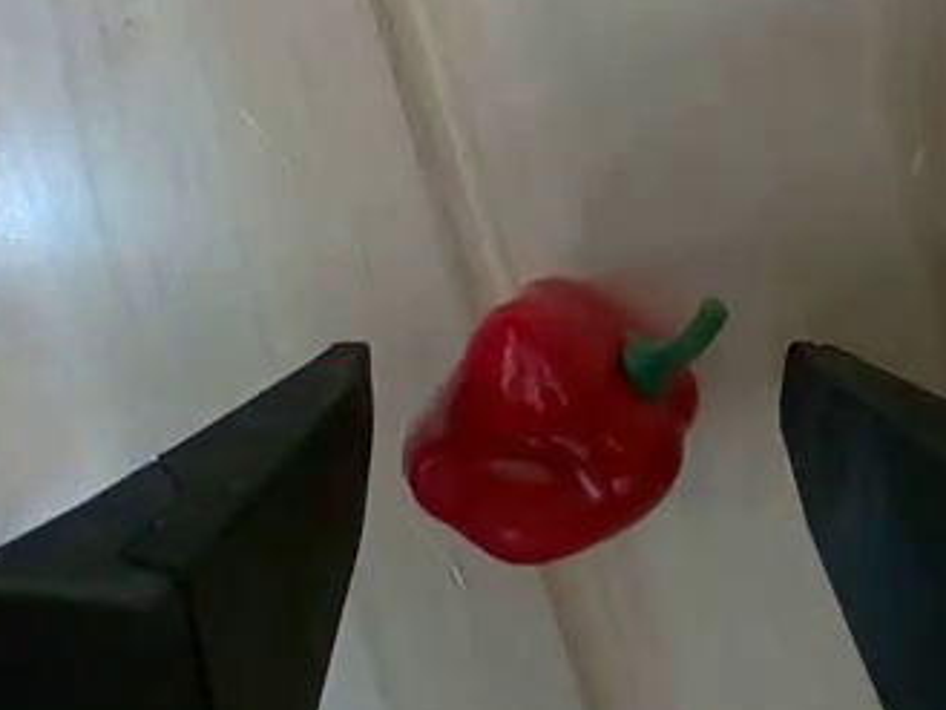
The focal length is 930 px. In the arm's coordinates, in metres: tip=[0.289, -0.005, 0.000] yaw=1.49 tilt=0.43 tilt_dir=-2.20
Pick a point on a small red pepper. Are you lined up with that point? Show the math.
Small red pepper: pixel (542, 444)
Spot straight below the gripper: (583, 380)
Offset right in the image ≈ -0.002 m
Offset up in the image ≈ -0.004 m
Image right, in the arm's axes = (cos(yaw), sin(yaw)) = (cos(1.49), sin(1.49)) = (0.081, 0.997)
Image up, in the arm's axes = (-sin(yaw), cos(yaw)) = (-0.997, 0.081)
Move = offset right × image right + offset up × image up = -0.002 × (0.081, 0.997) + (-0.004) × (-0.997, 0.081) = (0.004, -0.002) m
Goal = tip + move = (0.289, -0.005) + (0.004, -0.002) = (0.293, -0.007) m
Length of the move = √(0.004² + (-0.002)²) = 0.004 m
Lined up (within 0.02 m)? 0.004 < 0.02, so yes
